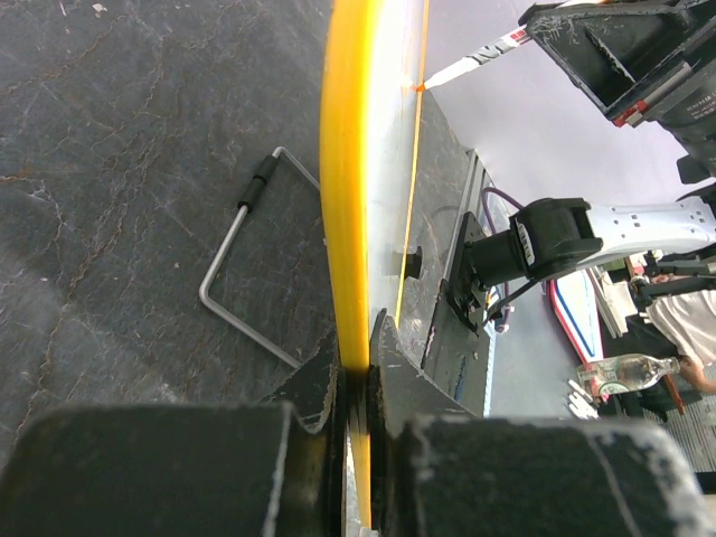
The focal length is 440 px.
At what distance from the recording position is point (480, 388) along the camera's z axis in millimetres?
490

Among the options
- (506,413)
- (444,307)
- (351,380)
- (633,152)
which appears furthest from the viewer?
(633,152)

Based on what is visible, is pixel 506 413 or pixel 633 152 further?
pixel 633 152

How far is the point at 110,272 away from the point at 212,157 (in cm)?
10.8

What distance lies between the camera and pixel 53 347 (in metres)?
0.179

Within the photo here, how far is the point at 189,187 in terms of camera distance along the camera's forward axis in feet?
0.853

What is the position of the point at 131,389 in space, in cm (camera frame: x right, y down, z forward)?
(-10.6, 5.5, 19.8)

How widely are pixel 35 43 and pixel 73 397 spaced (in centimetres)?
17.2

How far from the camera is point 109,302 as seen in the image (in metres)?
0.202

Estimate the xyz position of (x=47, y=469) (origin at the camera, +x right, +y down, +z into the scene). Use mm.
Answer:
(-22, 14, 31)

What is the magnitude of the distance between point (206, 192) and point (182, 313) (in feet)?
0.263

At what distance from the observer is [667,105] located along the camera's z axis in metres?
0.278

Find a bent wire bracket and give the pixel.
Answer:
[225, 247]

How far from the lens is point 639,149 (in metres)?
0.736

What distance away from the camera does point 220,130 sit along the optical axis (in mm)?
296

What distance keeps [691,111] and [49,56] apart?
1.263 ft

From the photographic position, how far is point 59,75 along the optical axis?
217mm

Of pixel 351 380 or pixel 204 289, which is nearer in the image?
pixel 351 380
